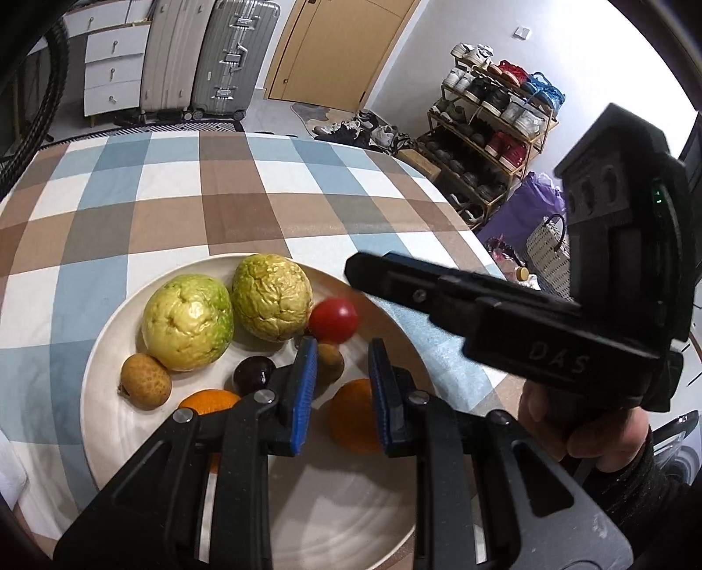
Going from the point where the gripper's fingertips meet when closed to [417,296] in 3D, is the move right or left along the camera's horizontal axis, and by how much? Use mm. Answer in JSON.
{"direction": "right", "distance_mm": 30}

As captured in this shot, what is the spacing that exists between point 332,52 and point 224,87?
1063 millimetres

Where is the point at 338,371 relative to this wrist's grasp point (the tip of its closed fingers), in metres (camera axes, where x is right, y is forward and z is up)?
(-0.003, 0.021, -0.021)

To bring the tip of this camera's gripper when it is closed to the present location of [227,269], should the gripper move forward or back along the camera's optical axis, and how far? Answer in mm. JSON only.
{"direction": "forward", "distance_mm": 28}

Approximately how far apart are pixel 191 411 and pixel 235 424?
0.018 metres

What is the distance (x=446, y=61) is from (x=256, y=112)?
4.792 ft

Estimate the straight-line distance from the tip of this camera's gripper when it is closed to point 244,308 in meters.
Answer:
0.054

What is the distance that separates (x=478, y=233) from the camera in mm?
1336

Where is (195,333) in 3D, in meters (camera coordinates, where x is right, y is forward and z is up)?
(-0.065, 0.103, -0.025)

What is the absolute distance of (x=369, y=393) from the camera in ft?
0.412

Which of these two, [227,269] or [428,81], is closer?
[227,269]

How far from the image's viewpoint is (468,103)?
1.268m

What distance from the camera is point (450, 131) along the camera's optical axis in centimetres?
145.5

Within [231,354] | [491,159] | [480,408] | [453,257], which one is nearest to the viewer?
[231,354]

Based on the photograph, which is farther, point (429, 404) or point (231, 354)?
point (231, 354)

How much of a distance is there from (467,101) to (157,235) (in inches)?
63.18

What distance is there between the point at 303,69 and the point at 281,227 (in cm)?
211.7

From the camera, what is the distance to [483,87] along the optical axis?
103.2cm

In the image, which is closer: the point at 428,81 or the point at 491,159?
the point at 491,159

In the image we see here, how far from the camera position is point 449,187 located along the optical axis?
1455 millimetres

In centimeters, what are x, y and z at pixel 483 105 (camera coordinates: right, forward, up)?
(74.1, 107.4, 90.6)

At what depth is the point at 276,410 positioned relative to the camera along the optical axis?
0.243 ft

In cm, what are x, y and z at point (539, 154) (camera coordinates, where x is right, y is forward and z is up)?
(113.1, 113.4, 69.9)

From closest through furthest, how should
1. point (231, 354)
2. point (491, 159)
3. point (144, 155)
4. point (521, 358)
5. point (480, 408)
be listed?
point (521, 358), point (231, 354), point (480, 408), point (144, 155), point (491, 159)

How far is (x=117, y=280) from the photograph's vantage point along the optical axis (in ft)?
0.451

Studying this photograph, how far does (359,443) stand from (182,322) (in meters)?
0.101

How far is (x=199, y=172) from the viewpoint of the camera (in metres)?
0.235
